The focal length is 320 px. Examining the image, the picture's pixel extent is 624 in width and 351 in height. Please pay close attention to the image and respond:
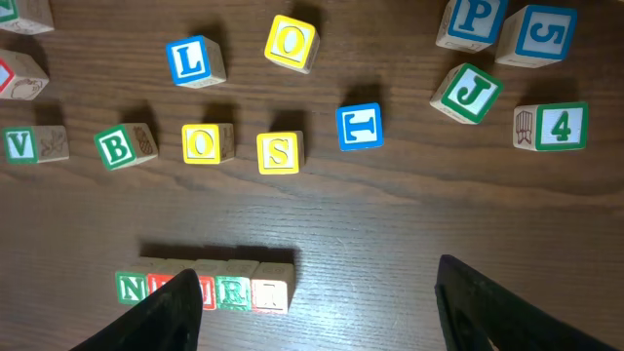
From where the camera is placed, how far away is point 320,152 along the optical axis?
0.257 meters

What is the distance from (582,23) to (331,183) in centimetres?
20.9

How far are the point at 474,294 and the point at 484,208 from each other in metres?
0.199

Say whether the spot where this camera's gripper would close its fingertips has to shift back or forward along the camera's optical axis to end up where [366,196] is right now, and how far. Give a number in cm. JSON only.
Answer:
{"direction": "forward", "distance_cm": 16.3}

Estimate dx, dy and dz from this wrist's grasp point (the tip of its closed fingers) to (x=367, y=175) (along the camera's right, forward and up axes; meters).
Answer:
(0.047, 0.160, 0.034)

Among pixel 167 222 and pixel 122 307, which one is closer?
pixel 167 222

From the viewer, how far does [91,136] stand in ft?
0.932

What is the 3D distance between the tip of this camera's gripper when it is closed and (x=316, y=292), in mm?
197

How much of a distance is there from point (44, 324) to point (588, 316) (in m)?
0.508

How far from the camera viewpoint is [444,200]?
0.250 metres

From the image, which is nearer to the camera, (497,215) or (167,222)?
(497,215)

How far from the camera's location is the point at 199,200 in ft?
0.917

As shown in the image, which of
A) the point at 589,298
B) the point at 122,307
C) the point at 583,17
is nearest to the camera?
the point at 583,17

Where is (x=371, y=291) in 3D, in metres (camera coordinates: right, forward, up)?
(0.054, 0.271, -0.101)

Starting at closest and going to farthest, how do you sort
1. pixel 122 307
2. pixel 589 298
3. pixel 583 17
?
pixel 583 17 → pixel 589 298 → pixel 122 307

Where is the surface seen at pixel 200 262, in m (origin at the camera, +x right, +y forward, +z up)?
(-0.097, 0.282, -0.079)

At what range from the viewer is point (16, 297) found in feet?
1.076

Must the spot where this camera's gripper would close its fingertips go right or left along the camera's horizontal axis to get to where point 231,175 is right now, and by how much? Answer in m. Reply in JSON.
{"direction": "left", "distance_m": 0.066}

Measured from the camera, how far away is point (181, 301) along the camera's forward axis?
84 mm

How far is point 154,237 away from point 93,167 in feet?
0.281

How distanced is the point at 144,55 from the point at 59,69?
0.084m

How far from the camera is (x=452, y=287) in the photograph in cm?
8.5

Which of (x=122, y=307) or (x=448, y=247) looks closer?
(x=448, y=247)

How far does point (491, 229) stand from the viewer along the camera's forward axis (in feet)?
0.814

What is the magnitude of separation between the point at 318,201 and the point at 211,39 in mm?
158

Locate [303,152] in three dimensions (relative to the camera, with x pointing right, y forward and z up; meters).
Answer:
(-0.004, 0.255, 0.017)

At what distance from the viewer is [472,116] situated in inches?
8.20
